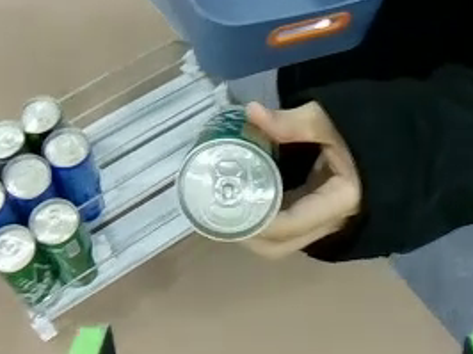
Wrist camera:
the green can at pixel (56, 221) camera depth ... 63.6 cm.
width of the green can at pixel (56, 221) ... 4.7 cm.
